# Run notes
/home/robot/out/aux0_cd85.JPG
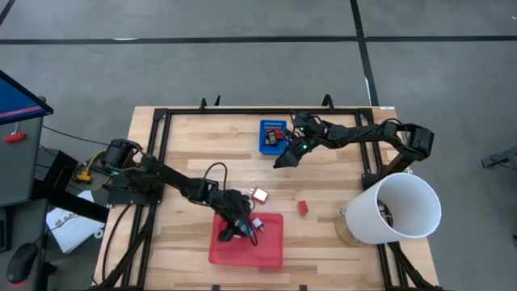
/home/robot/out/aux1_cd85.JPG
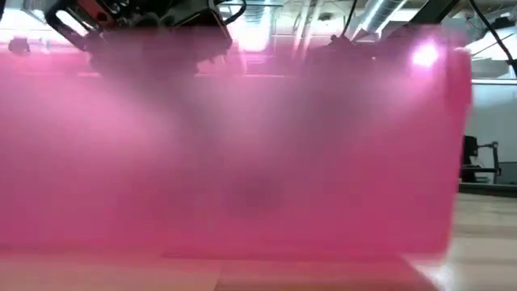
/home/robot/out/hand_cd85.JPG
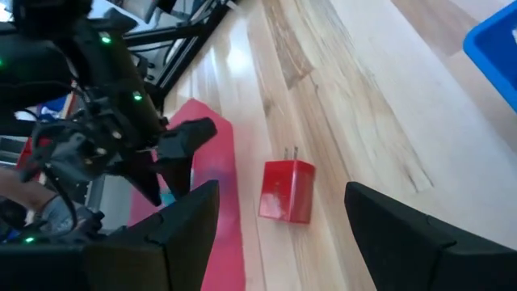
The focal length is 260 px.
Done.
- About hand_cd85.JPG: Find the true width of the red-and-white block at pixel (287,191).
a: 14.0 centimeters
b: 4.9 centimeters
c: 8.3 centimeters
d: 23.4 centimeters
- b: 4.9 centimeters
